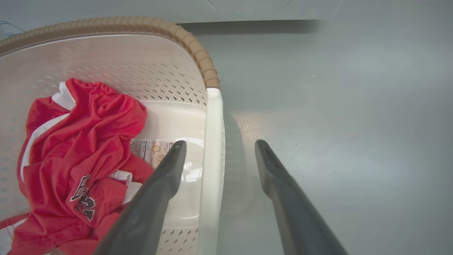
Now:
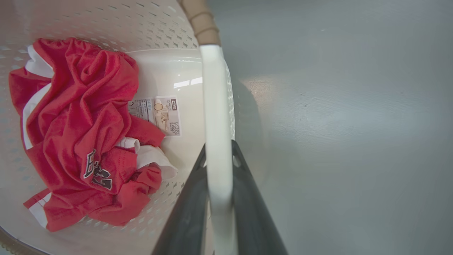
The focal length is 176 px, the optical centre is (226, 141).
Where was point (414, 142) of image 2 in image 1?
[375, 202]
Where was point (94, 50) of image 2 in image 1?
[115, 94]
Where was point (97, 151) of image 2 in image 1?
[91, 176]
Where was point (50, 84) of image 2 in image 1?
[68, 113]
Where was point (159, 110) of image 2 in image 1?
[156, 151]
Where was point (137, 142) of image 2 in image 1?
[130, 176]
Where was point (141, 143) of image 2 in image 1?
[133, 179]
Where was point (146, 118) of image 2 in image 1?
[142, 158]
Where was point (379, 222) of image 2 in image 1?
out of view
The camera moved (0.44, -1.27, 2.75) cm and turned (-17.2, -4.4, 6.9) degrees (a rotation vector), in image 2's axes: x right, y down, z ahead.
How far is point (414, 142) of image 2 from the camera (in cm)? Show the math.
In image 1: (375, 202)
Lens distortion: too large to triangulate
Depth ≈ 17.9 cm
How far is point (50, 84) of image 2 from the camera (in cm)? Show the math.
In image 1: (68, 113)
Lens distortion: too large to triangulate
Depth ≈ 18.4 cm
